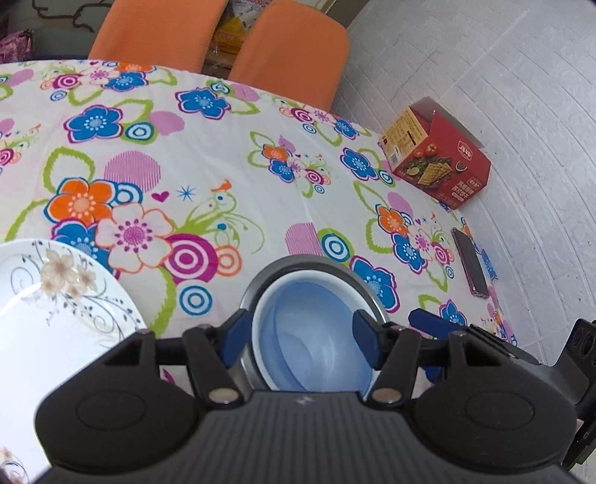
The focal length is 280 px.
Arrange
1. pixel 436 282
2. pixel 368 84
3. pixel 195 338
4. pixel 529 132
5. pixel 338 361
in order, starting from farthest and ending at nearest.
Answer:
pixel 368 84 > pixel 529 132 > pixel 436 282 > pixel 338 361 > pixel 195 338

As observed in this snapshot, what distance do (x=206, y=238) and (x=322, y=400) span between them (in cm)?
21.3

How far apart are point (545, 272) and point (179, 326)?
0.654 m

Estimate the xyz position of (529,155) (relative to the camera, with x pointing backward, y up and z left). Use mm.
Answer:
(-458, 211, -508)

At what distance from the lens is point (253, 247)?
0.264 meters

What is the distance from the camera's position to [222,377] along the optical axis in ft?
0.220

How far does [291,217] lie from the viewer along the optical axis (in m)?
0.313

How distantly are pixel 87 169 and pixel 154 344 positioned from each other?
233 mm

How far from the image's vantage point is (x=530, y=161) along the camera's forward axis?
1.502 feet

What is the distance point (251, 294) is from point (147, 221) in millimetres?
121

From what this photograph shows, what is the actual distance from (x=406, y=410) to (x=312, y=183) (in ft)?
1.102

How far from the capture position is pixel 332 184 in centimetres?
39.0

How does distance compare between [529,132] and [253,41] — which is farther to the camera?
[253,41]

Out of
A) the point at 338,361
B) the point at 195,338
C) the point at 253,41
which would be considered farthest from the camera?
the point at 253,41

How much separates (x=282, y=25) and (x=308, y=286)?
840mm

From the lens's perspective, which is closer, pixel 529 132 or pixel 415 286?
pixel 415 286

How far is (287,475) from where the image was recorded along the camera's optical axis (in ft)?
0.120

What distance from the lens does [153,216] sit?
0.223m

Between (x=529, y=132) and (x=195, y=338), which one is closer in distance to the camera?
(x=195, y=338)

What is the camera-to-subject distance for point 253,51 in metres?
0.682

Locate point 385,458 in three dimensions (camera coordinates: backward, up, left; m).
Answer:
(-0.040, -0.040, -0.015)

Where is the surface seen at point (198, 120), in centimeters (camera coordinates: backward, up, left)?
(-31.8, 16.7, 14.3)

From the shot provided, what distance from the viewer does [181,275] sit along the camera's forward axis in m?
0.212
